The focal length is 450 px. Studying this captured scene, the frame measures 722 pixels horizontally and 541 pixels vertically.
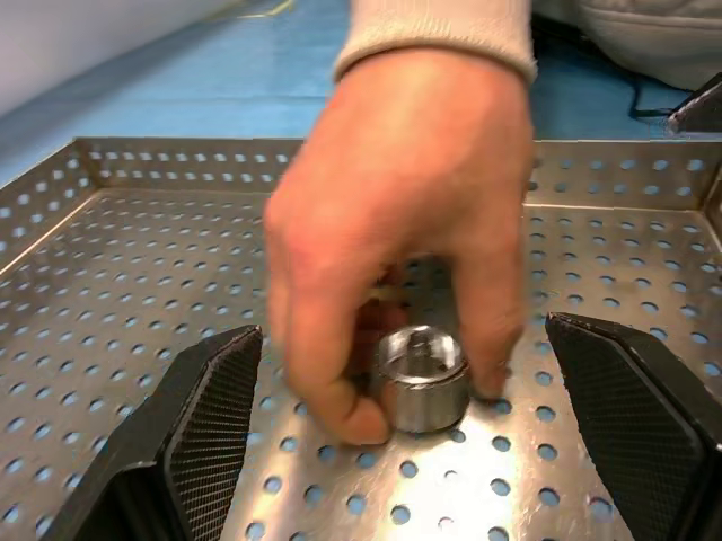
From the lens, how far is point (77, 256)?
0.991ft

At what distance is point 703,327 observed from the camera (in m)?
0.195

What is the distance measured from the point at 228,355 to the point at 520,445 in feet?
0.429

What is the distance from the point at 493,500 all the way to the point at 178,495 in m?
0.127

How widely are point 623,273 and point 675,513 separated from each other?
18.5cm

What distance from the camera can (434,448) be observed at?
0.568 ft

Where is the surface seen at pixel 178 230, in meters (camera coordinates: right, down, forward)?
(-0.127, -0.029, 0.306)

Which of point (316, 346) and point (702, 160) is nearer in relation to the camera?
point (316, 346)

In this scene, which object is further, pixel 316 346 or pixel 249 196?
pixel 249 196

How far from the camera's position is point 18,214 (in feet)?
1.008

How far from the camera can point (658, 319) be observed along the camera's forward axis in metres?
0.201

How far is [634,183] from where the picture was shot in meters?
0.250

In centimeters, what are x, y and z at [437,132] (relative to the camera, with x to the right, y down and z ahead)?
(2.2, -4.2, 13.3)

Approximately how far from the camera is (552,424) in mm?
174

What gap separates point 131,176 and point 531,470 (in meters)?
0.343

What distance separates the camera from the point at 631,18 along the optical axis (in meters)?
0.340

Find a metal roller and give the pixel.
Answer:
(422, 377)
